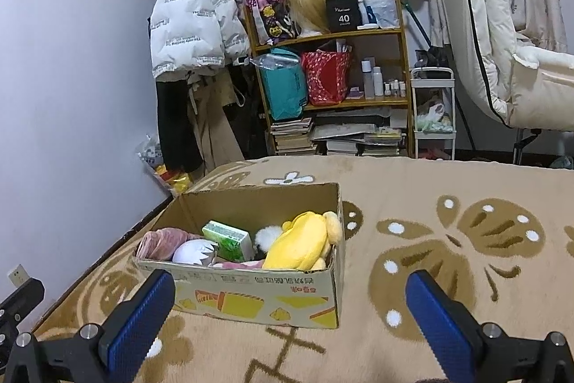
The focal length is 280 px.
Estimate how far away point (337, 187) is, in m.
0.346
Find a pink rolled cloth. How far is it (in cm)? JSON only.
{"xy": [158, 242], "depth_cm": 31.2}
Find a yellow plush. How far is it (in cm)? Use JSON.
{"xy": [299, 242], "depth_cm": 25.3}
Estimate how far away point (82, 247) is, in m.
0.997
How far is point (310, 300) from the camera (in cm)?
26.6
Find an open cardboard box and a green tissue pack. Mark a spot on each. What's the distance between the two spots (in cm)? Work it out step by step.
Open cardboard box: at (247, 294), depth ≈ 27.8 cm
Green tissue pack: at (229, 238), depth ≈ 38.0 cm
Gap across the image ≈ 5.9 cm
Depth gap = 38.0 - 27.8 = 10.2 cm
Straight-line distance = √(gap across the image² + depth gap²) = √(5.9² + 10.2²) = 11.8 cm
